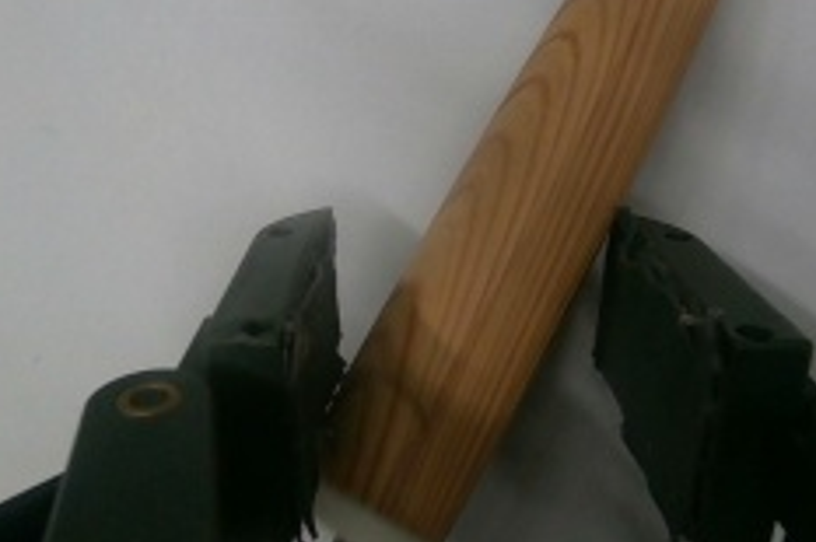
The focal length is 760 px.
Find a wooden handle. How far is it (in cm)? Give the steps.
Location: (450, 354)
Edge pixels: (481, 137), (610, 208)
Size in the image = √((610 − 481)² + (208 − 137)²) = 147 px
Real size ≈ 1.8 cm
Depth = focal length × real size ÷ size in the image = 760 × 1.8 ÷ 147 = 9.3 cm
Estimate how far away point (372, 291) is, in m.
0.121
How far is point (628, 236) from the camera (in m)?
0.092
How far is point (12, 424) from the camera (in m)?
0.127
